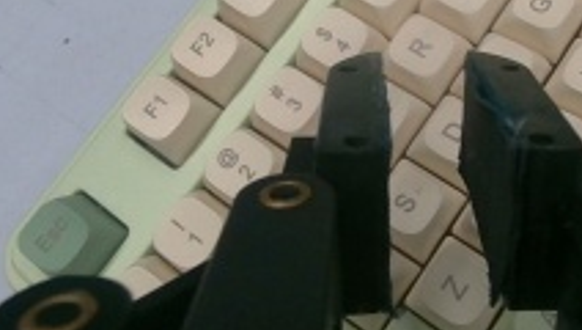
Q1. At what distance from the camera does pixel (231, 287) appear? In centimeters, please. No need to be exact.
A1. 6 cm

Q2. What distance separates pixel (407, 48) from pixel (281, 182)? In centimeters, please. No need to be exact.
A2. 7 cm

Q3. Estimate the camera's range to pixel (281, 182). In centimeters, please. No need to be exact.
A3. 8 cm

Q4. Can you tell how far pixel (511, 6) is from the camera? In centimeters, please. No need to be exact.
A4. 13 cm

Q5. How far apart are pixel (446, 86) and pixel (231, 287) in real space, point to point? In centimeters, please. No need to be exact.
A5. 9 cm

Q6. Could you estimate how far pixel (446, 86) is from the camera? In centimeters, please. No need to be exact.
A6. 14 cm

